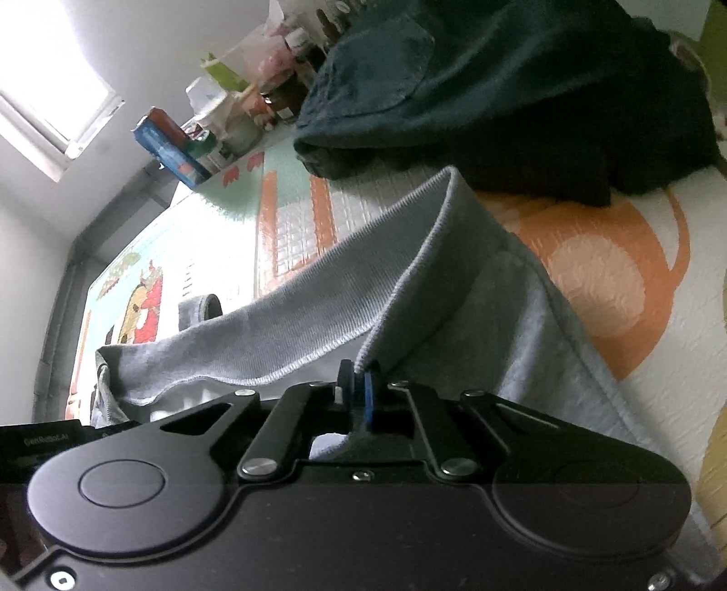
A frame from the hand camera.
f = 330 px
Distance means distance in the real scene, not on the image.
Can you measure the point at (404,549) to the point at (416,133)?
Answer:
~24.3 cm
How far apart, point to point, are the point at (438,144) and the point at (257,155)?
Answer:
~31.7 cm
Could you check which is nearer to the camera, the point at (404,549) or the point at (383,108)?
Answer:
The point at (404,549)
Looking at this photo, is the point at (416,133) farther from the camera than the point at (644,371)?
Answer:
Yes
